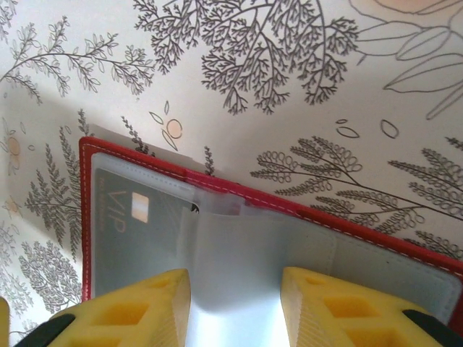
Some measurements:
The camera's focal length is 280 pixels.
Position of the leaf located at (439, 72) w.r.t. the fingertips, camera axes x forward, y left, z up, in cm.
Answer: (-2.7, -4.8, 6.0)
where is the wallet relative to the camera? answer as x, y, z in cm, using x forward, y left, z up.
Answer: (10.8, 2.9, -1.6)
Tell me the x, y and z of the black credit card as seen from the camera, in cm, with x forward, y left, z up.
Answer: (11.3, 3.8, -1.8)
